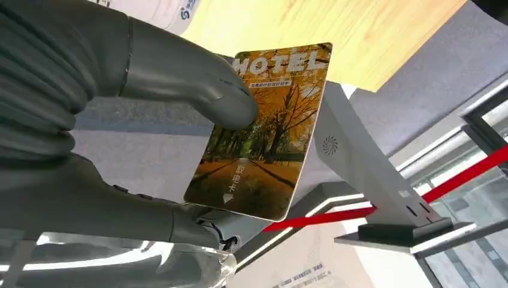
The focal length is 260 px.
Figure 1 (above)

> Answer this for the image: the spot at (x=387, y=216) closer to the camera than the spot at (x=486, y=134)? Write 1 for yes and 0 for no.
1
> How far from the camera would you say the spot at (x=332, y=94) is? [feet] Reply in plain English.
About 5 ft.
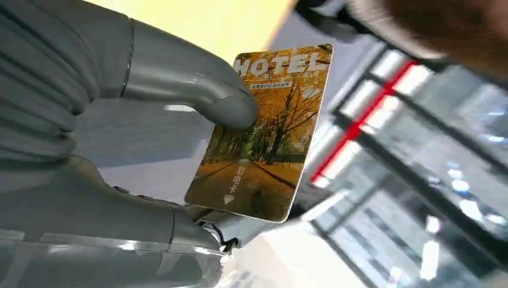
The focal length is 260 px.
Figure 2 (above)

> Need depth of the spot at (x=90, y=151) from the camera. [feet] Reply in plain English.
5 ft or so.
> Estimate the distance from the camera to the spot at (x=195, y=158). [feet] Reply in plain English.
I'd estimate 7 ft.
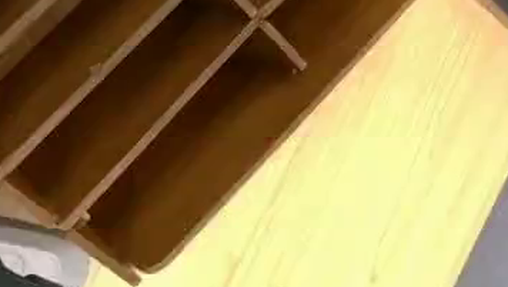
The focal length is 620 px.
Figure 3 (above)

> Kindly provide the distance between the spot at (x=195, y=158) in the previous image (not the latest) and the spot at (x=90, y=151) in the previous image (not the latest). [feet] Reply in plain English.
I'd say 3 ft.
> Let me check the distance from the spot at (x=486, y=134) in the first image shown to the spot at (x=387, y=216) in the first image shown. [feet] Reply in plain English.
That's roughly 9 ft.
